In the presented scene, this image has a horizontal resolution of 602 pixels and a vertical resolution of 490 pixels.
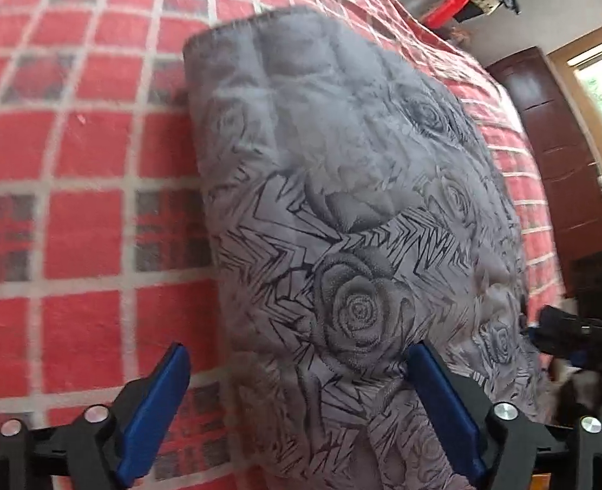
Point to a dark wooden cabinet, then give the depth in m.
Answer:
[549, 147], 1.745 m

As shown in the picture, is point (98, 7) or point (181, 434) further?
point (98, 7)

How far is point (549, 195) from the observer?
177.8cm

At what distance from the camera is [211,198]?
0.140m

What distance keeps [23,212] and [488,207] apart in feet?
0.806

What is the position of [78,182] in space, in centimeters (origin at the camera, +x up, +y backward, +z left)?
(3.2, -13.8, 11.2)

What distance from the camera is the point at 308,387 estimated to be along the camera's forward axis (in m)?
0.109

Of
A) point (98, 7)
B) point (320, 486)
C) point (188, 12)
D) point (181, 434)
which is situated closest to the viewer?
point (320, 486)

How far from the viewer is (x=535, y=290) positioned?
0.442 m

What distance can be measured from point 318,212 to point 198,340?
0.087 metres

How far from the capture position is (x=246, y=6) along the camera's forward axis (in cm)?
24.9

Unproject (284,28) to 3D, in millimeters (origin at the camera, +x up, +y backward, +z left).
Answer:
(123, -160, 9)

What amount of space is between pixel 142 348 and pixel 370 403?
10.3cm

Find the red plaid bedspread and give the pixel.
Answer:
(8, 168)

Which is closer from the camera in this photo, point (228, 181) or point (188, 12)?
point (228, 181)

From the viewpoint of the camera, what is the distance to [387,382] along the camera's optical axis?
0.110 meters

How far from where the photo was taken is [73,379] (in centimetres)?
11.3

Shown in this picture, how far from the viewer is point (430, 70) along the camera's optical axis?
480mm

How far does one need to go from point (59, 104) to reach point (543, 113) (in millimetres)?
2594
